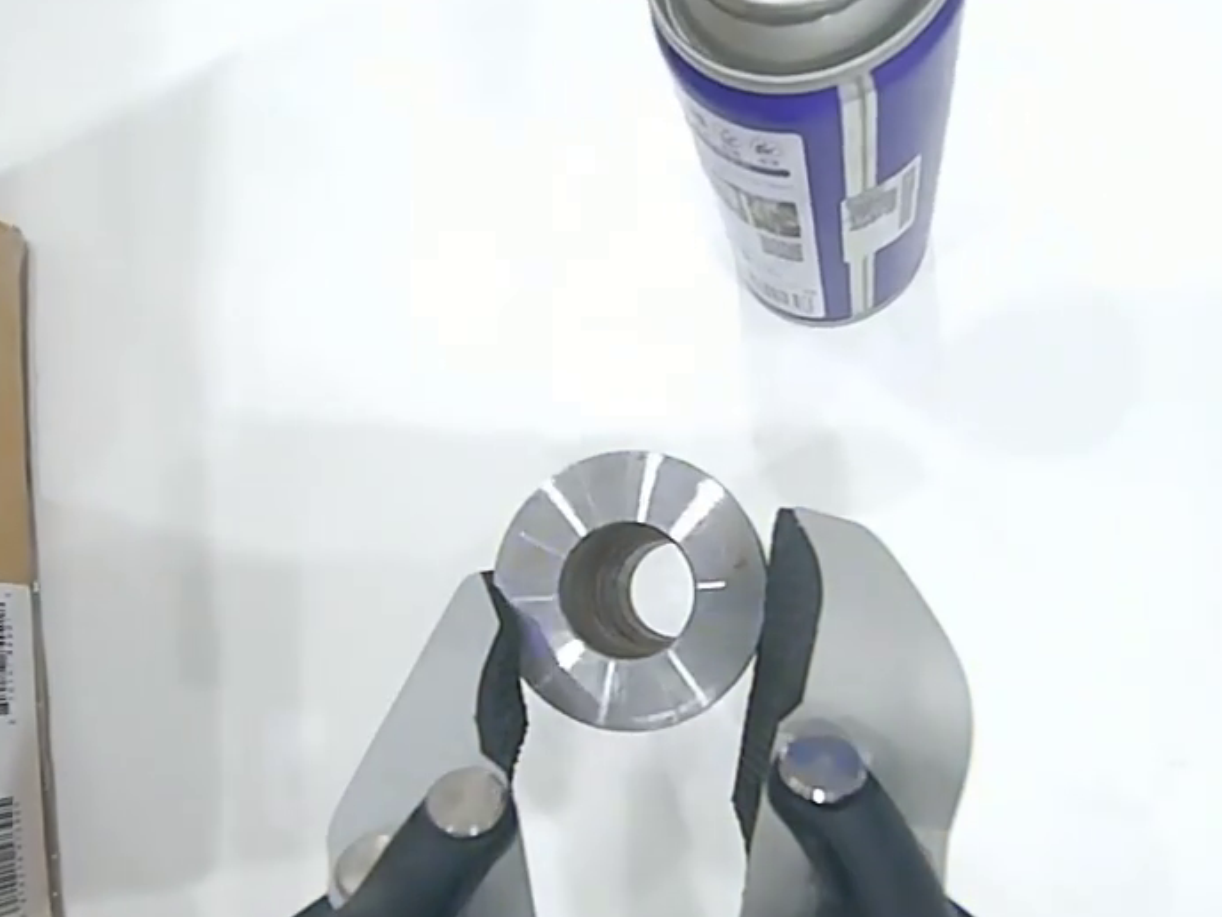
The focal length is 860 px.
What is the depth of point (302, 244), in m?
0.240
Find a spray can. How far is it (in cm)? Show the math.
Pixel: (819, 141)
Edges: (645, 1), (958, 46)
Apparent size = sqrt((958 - 645)^2 + (46 - 1)^2) = 316 px
Actual size: about 4.3 cm
Distance = focal length * actual size / apparent size = 860 * 4.3 / 316 = 11.7 cm
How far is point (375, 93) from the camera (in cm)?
23.6
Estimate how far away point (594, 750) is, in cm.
21.3
